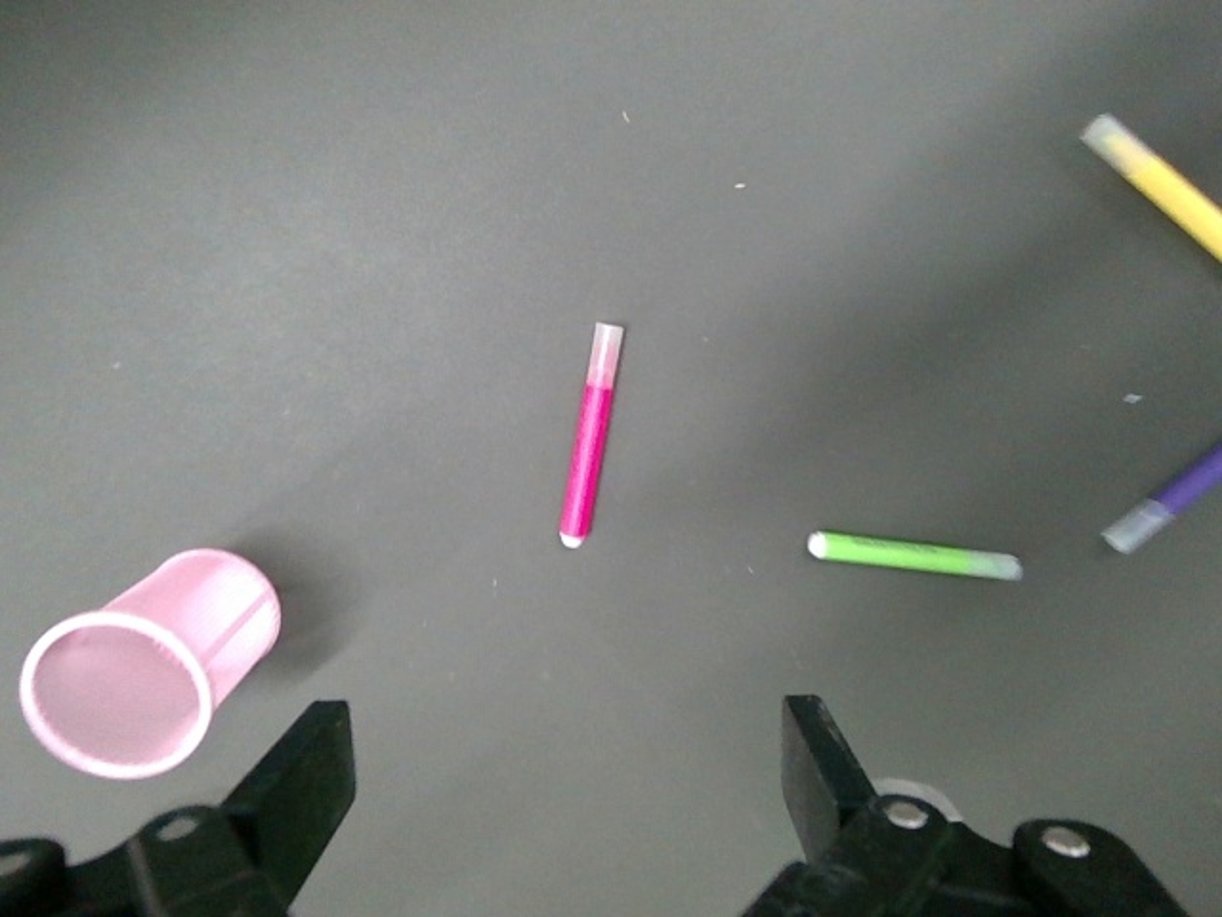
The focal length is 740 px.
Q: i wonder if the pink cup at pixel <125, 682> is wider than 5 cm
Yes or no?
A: Yes
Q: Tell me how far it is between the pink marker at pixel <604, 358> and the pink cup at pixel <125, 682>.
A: Approximately 33.2 cm.
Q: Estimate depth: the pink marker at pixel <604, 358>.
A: 42.7 cm.
